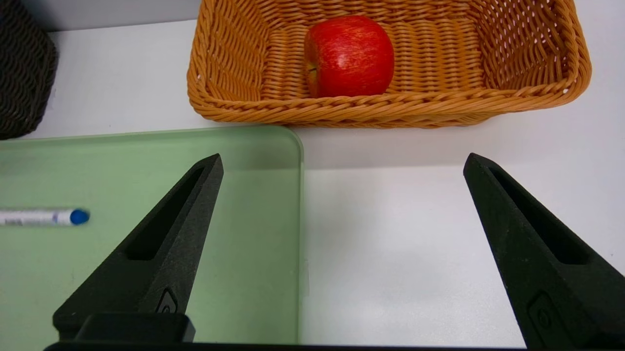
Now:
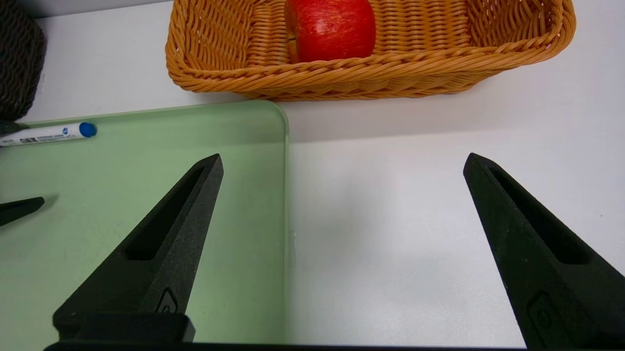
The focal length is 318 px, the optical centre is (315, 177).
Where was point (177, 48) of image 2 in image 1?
[198, 75]
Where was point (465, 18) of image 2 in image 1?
[477, 53]
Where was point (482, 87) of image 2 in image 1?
[493, 120]
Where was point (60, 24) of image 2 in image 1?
[73, 39]
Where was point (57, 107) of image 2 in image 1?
[67, 123]
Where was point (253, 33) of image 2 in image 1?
[268, 57]
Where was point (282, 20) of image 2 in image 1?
[298, 46]
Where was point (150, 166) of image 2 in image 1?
[162, 188]
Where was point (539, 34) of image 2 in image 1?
[555, 78]
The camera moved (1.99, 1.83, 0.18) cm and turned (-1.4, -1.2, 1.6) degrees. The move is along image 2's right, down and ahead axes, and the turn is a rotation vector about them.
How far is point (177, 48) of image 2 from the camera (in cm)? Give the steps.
Match in image 1: (198, 75)
Lens distortion: small
Corrected for the turn = (198, 75) rotated by (1.4, 1.2, -1.6) degrees = (202, 70)
Shift in x = 202 - 177 = 25 px
Pixels from centre = 202 - 315 = -113 px
Depth = (focal length · move right - pixels from centre · move ahead) / shift = (318 · 1.99 - (-113) · 0.18) / 25 = (632.82 - (-20.34)) / 25 = 653.16 / 25 = 26.1 cm
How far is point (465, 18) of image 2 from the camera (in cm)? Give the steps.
Match in image 1: (477, 53)
Lens distortion: small
Corrected for the turn = (477, 53) rotated by (1.4, 1.2, -1.6) degrees = (483, 38)
Shift in y = 38 - 18 = 20 px
Pixels from centre = 38 - 177 = -139 px
Depth = (focal length · move down - pixels from centre · move ahead) / shift = (318 · 1.83 - (-139) · 0.18) / 20 = (581.94 - (-25.02)) / 20 = 606.96 / 20 = 30.3 cm
